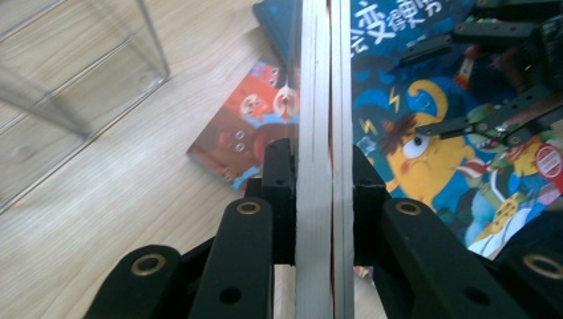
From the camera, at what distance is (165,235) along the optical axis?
23.1cm

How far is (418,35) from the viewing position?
0.266 metres

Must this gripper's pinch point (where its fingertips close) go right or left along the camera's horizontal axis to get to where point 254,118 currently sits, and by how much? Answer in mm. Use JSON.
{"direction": "left", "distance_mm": 32}

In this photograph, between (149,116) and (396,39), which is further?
(396,39)

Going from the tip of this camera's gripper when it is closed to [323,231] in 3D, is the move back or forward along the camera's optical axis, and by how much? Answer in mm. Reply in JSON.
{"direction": "back", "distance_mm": 35}

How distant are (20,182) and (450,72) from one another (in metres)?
0.372

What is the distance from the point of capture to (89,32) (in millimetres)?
234

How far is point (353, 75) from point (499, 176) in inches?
6.71

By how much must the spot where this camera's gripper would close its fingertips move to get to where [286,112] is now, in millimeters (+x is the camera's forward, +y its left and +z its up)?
(128, 6, 41)

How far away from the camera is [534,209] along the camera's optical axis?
275mm

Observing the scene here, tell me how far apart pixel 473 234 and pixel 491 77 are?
0.153 m

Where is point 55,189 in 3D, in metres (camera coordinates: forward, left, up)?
(0.217, 0.172, -0.023)

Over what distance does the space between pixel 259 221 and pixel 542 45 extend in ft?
0.806

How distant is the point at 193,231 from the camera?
0.235 meters

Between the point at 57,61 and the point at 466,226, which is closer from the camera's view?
the point at 57,61

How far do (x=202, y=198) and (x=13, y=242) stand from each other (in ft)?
0.446

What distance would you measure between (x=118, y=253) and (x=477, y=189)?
0.312m

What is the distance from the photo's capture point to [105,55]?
234 millimetres

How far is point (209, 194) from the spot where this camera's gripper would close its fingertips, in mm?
150

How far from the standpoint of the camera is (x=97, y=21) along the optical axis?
23.6cm

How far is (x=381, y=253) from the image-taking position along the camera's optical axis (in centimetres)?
7.9

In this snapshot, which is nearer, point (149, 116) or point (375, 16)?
point (149, 116)

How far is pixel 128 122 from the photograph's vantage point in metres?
0.233

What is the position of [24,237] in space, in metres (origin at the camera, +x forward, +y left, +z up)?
(0.210, 0.189, -0.057)

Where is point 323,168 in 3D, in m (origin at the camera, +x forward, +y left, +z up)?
(0.079, -0.011, -0.002)
